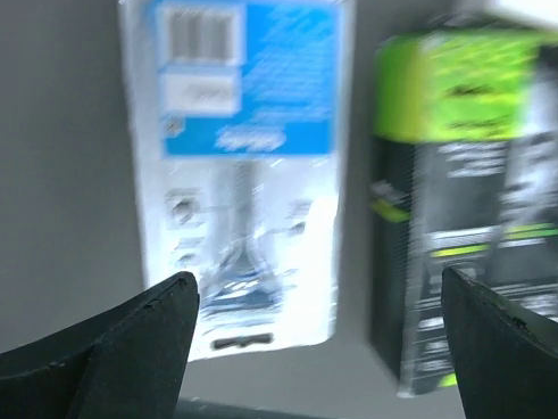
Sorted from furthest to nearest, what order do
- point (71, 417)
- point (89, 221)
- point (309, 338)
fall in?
point (309, 338)
point (89, 221)
point (71, 417)

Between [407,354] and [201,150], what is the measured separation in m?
0.144

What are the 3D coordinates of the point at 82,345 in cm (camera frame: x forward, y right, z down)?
(8.8, -3.8, 2.6)

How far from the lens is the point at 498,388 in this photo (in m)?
0.095

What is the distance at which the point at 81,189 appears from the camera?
8.69 inches

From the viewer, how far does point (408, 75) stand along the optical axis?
19.3 cm

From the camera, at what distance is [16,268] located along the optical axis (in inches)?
8.86

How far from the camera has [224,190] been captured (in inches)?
9.06

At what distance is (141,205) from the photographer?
227 millimetres

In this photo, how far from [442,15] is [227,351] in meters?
0.220

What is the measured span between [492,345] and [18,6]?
21.9 centimetres

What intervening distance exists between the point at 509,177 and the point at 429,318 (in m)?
0.080

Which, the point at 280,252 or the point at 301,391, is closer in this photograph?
the point at 280,252

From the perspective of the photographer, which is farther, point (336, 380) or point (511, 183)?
point (336, 380)

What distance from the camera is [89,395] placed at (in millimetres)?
83

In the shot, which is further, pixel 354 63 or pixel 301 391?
pixel 301 391

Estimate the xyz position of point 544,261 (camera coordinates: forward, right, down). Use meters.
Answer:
(0.225, 0.143, 0.028)

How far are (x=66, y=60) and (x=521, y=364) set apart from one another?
0.687 feet

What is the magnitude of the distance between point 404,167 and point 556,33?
103mm

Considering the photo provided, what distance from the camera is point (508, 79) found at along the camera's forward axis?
190mm

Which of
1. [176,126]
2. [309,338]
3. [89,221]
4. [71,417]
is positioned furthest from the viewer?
[309,338]

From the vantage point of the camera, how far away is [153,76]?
0.201 metres

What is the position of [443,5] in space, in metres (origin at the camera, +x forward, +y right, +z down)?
(0.229, 0.087, -0.107)
